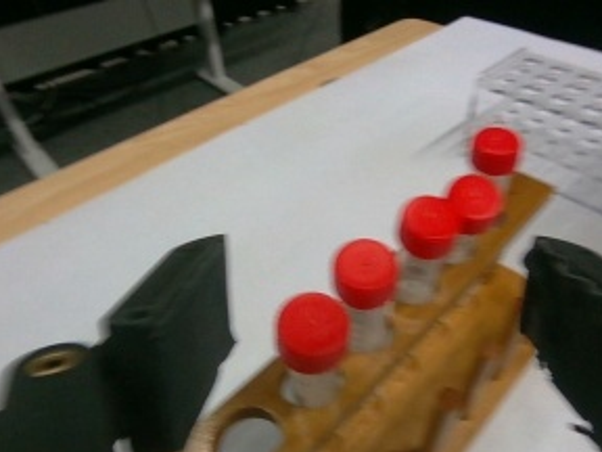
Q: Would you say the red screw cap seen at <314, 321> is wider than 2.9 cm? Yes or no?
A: No.
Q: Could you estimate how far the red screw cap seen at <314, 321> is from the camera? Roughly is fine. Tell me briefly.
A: The camera is 13 cm from the red screw cap seen at <314, 321>.
